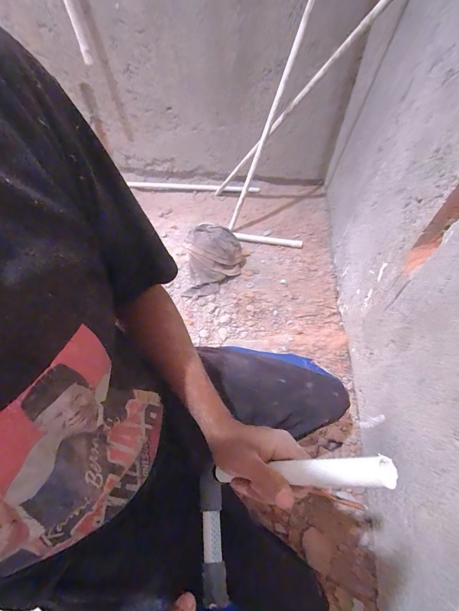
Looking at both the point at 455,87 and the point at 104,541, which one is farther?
the point at 455,87

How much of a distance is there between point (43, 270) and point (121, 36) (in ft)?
3.825

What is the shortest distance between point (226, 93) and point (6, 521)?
1.325 meters

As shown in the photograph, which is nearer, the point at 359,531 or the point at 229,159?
the point at 359,531

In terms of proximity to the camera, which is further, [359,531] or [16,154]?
[359,531]

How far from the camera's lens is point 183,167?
1.315 metres

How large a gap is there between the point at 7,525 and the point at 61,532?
6.6 cm

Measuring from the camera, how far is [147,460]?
348 millimetres

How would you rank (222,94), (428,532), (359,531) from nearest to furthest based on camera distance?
(428,532) < (359,531) < (222,94)

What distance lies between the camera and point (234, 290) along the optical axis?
1033 mm

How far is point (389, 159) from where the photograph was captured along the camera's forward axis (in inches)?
27.92

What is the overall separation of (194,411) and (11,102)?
31.2 centimetres

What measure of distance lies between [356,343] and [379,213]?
31.6 centimetres

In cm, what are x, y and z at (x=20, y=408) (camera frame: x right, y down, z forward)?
(-13.7, 6.8, 18.2)

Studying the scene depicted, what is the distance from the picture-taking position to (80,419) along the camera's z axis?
228 mm

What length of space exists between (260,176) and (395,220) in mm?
811

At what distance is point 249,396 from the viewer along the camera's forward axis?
485mm

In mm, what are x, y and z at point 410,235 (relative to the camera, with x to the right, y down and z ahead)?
(330, -124, 569)

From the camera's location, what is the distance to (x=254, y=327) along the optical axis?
3.085 ft

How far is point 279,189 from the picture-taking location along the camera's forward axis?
1.350 meters

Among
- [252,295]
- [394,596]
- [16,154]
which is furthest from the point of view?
[252,295]

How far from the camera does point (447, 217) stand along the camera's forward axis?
49.3 cm

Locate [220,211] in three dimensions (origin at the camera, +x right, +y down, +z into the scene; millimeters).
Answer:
(-43, -395, 1303)
